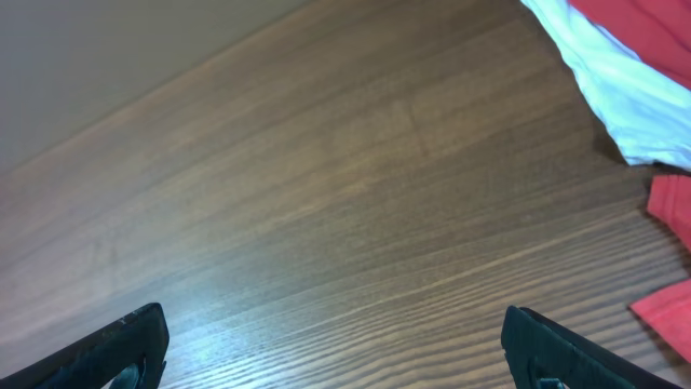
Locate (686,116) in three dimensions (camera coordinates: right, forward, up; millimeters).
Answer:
(277, 280, 62)

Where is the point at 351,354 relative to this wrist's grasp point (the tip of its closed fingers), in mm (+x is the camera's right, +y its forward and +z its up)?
(8, 218, -110)

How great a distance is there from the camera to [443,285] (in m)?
0.312

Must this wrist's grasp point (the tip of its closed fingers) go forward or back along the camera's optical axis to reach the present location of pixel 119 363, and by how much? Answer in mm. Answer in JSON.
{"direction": "back", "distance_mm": 21}

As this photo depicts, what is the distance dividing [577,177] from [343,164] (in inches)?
9.12

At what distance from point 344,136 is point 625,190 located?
0.281 meters

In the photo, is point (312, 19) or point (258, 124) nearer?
point (258, 124)

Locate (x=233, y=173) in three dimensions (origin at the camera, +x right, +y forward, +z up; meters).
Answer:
(-0.145, 0.469, 0.027)

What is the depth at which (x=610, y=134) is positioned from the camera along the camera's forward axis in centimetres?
31.0

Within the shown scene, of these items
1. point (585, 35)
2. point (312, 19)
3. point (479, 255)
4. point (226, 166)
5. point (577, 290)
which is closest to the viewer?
point (577, 290)

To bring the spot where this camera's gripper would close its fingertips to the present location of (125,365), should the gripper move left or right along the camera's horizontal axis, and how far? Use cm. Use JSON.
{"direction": "left", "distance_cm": 4.8}

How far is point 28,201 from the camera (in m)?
0.627

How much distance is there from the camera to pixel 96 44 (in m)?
0.541

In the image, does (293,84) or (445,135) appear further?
(293,84)

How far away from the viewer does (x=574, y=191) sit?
1.006 feet

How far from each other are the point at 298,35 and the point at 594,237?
0.482 metres

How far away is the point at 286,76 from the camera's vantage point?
0.521 meters

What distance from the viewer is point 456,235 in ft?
1.075

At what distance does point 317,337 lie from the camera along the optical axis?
33.1cm

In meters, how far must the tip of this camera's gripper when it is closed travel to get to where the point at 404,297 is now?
0.239

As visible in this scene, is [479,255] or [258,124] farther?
[258,124]

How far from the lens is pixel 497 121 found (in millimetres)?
364

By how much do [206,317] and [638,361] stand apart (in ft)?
1.260

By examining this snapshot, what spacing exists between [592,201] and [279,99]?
15.52 inches

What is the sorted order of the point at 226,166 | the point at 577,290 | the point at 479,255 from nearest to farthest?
the point at 577,290
the point at 479,255
the point at 226,166

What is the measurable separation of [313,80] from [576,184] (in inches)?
13.61

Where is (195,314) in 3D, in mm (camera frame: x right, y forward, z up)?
(-164, 391, -136)
